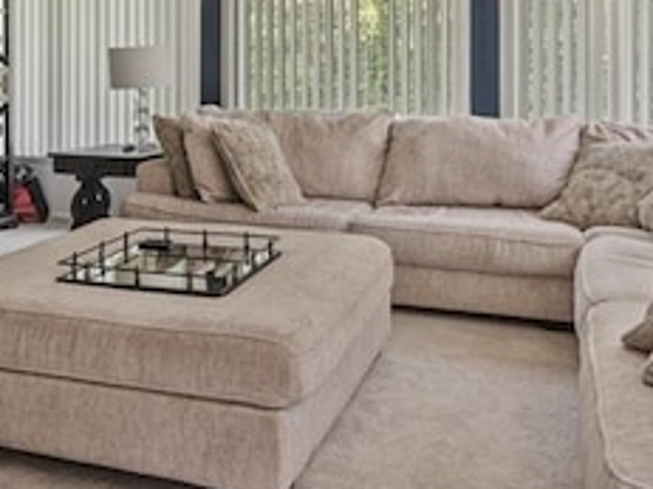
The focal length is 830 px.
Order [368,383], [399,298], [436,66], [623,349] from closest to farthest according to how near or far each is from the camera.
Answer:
[623,349] < [368,383] < [399,298] < [436,66]

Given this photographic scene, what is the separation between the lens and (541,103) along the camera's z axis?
5.11m

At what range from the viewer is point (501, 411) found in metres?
2.84

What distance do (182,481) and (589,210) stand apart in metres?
2.54

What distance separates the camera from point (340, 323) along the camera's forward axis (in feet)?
7.93

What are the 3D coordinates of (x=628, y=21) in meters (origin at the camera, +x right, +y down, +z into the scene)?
(1.75, -1.32, 4.89)

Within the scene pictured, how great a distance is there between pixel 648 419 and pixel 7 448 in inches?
64.2

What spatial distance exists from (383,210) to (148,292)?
2070mm

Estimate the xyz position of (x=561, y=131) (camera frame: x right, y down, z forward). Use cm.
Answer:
(121, -61, 444)

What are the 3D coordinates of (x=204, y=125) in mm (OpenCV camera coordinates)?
(-655, -639, 4333)

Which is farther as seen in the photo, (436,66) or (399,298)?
(436,66)

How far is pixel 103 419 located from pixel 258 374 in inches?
17.3

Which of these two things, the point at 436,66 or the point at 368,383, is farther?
the point at 436,66

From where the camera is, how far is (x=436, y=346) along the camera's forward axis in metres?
3.48

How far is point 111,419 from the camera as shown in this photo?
84.9 inches

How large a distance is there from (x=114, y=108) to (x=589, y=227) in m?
3.65

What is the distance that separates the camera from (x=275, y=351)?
2.06 metres

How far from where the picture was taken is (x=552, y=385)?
10.1 ft

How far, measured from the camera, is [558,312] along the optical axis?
3.75 metres

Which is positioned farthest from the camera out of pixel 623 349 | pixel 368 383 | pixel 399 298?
pixel 399 298

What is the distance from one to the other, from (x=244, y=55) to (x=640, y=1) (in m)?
2.51

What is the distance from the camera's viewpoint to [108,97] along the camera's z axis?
20.0 feet
